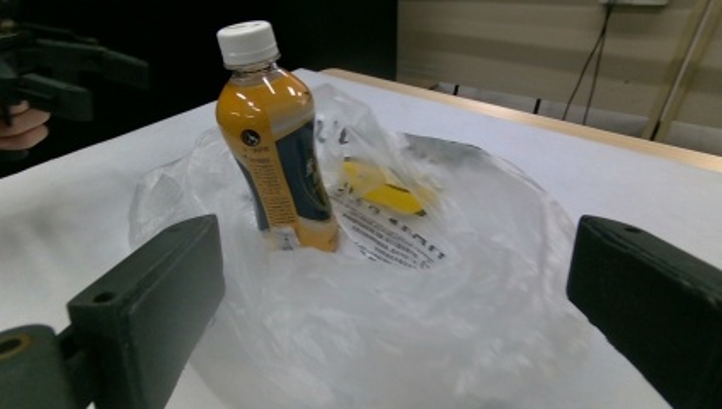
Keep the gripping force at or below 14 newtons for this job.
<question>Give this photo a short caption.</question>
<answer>Bottled drink with a plastic bag</answer>
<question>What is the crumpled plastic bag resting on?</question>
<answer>The plastic bag is resting on a white table.</answer>
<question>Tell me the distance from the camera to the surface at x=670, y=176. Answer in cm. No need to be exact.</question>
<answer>Around 32 cm.</answer>
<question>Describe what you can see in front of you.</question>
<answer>A bottle of orange-coloured drink with a white cap stands in a crumpled translucent plastic bag on a white table, with a printed package partly visible in the bag and dark gripper jaws on either side.</answer>
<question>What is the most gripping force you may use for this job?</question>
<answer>The most gripping force I may use is 14 newtons.</answer>
